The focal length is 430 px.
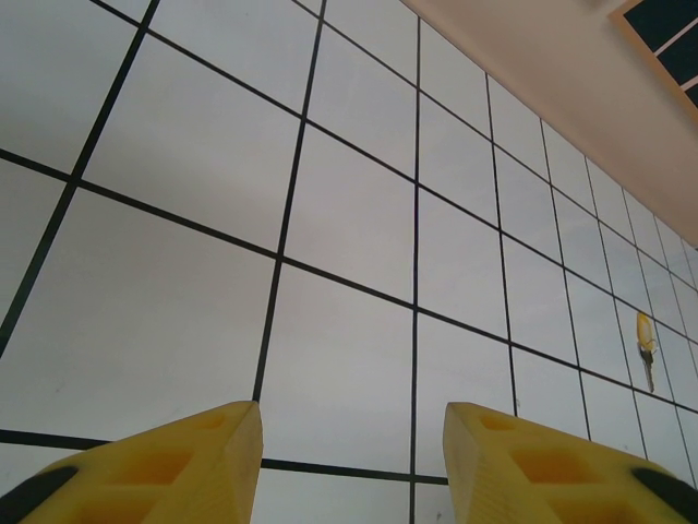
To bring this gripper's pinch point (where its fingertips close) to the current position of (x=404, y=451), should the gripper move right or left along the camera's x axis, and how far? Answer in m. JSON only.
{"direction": "right", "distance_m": 0.030}

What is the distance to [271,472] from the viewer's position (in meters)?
0.19

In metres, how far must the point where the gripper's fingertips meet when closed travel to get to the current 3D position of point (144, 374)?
0.12

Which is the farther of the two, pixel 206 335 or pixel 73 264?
pixel 206 335

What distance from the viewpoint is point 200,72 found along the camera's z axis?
0.786 ft

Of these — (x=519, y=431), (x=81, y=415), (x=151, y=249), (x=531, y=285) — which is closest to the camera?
(x=519, y=431)

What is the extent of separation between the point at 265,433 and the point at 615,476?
0.16m

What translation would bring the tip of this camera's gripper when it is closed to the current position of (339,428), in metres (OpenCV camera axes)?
(-0.005, 0.050, 0.126)

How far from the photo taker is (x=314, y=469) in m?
0.20

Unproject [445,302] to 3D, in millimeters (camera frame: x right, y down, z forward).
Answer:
(68, 27, 300)

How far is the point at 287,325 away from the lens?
22.1 centimetres

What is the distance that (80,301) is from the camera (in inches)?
6.68

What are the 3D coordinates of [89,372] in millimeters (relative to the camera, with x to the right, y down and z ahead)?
(-99, 42, 164)

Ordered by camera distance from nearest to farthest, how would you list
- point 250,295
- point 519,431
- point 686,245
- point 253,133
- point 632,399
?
1. point 519,431
2. point 250,295
3. point 253,133
4. point 632,399
5. point 686,245

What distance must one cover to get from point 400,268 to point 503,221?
0.15 metres

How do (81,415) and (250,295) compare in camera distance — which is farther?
(250,295)

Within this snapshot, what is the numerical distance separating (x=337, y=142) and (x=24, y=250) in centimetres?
18.7

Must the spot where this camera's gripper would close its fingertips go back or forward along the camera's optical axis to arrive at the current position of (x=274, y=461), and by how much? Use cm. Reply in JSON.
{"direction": "forward", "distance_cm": 10.1}

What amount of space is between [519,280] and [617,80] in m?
0.32

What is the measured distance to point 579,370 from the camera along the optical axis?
1.245 feet

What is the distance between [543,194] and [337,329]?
31.7cm

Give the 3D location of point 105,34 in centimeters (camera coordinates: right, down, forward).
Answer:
(-12.0, -11.4, 21.3)

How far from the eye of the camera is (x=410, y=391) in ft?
0.84

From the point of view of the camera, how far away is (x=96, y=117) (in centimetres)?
19.7

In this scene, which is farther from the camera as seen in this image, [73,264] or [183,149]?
[183,149]

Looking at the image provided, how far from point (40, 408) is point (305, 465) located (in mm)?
112

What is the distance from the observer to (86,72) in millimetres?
201
